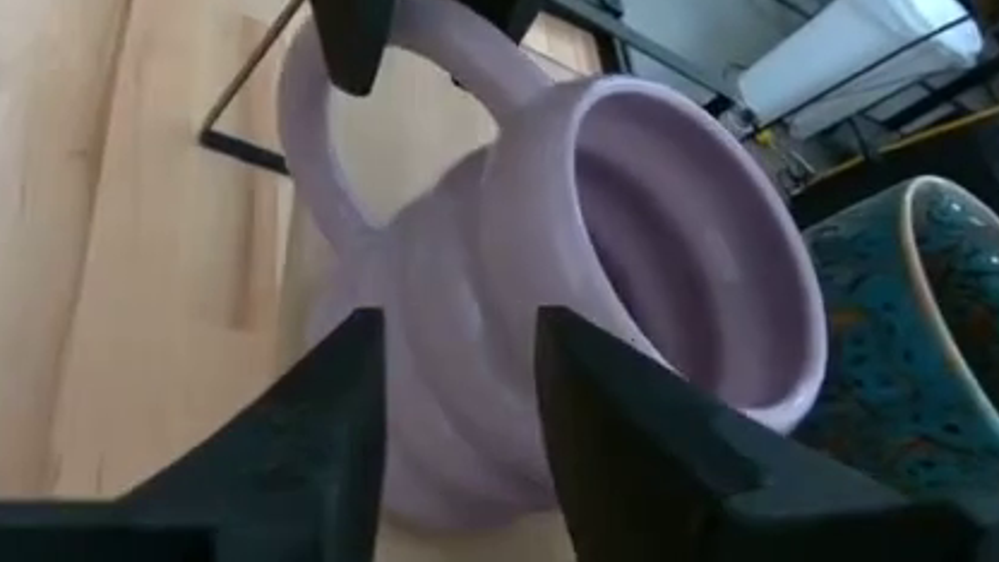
1. If this photo were flipped upside down, would the handle at (440,30) appear above the ribbed lavender mug at (611,217)?
no
2. If a box is put right beside the blue mug at (968,409) on its left-hand side in the picture, is it horizontally closer to the handle at (440,30) than the blue mug at (968,409) is?
yes
3. If this image were spun half a turn, would the gripper appear left of the blue mug at (968,409)?
no
4. If the camera were rotated 180 degrees about its viewing axis, would the ribbed lavender mug at (611,217) appear to the left of the gripper?
yes
5. From the camera's view, a person staring at the handle at (440,30) hears 'look at the ribbed lavender mug at (611,217)'. Which way do they turn, right or left?
right
